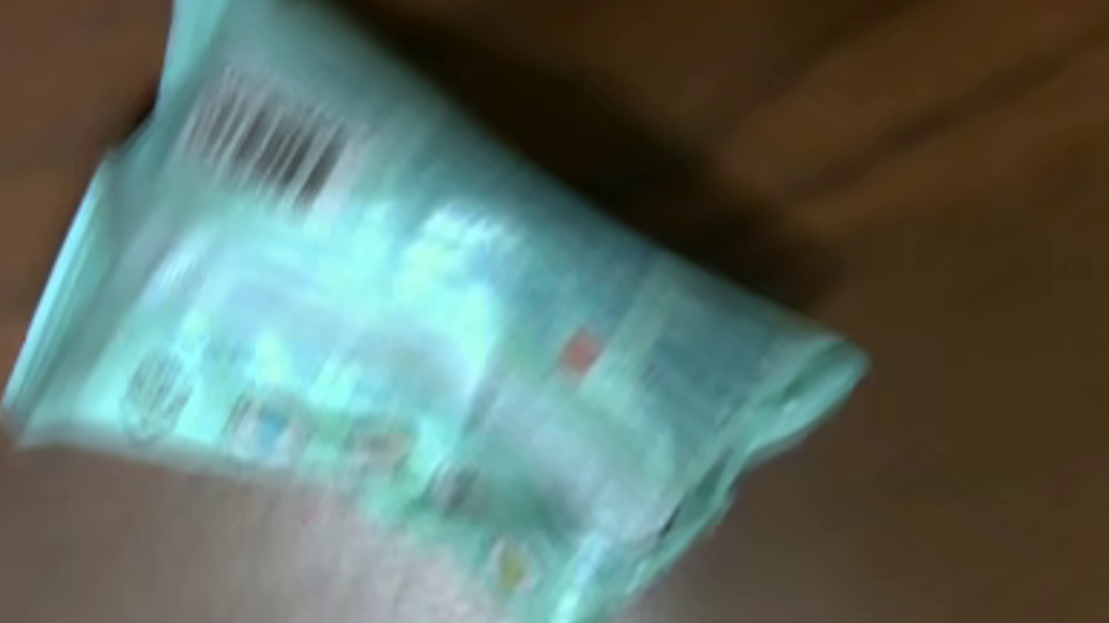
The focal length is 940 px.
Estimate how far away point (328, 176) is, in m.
0.139
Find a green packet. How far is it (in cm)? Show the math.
Position in the image: (346, 311)
Edges: (107, 159), (670, 561)
Size in pixels = sqrt((670 - 107)**2 + (561 - 159)**2) = 692 px
Real size ~ 11.3 cm
Depth = focal length * real size / size in pixels = 940 * 11.3 / 692 = 15.3 cm
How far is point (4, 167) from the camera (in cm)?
15.8
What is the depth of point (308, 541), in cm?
19.0
